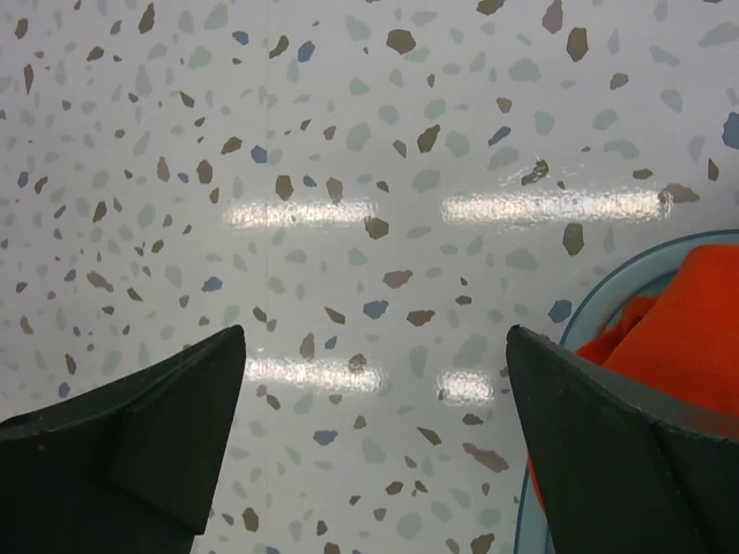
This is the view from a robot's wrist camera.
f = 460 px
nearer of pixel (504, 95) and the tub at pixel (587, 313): The tub at pixel (587, 313).
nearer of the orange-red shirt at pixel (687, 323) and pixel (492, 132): The orange-red shirt at pixel (687, 323).
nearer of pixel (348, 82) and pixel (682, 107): Pixel (682, 107).
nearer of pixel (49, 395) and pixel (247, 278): Pixel (247, 278).
